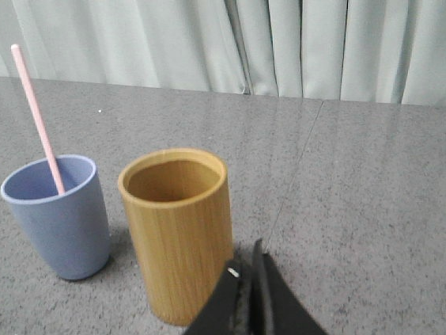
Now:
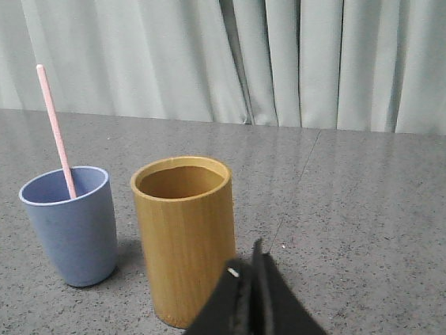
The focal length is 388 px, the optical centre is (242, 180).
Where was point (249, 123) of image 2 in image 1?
[248, 92]
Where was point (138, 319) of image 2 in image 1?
[133, 316]
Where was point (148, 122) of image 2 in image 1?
[141, 92]
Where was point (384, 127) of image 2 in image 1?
[391, 97]
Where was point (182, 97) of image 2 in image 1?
[177, 65]
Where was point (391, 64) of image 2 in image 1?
[400, 30]
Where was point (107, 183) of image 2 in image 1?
[96, 175]
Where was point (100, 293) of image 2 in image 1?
[94, 287]
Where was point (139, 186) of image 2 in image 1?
[128, 186]
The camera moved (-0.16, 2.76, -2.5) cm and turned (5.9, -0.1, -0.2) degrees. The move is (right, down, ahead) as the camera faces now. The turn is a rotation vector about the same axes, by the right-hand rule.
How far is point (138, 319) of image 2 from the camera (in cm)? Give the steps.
Match in image 1: (133, 316)
Lens distortion: small
With the camera's turn undone = (133, 316) rotated by (-5.9, 0.1, 0.2) degrees = (128, 362)
Disparity in y = 362 - 319 = 43 px
Pixels from centre = 362 - 180 = 182 px
Depth = (focal length · move down - pixels from centre · move ahead) / disparity = (388 · 2.76 - 182 · (-2.5)) / 43 = (1070.88 - (-455)) / 43 = 1525.88 / 43 = 35.5 cm
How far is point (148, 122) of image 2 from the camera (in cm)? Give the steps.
Match in image 1: (141, 92)
Lens distortion: small
With the camera's turn undone = (141, 92) rotated by (-5.9, 0.1, 0.2) degrees = (144, 133)
Disparity in y = 133 - 122 = 11 px
Pixels from centre = 133 - 180 = -47 px
Depth = (focal length · move down - pixels from centre · move ahead) / disparity = (388 · 2.76 - (-47) · (-2.5)) / 11 = (1070.88 - 117.5) / 11 = 953.38 / 11 = 86.7 cm
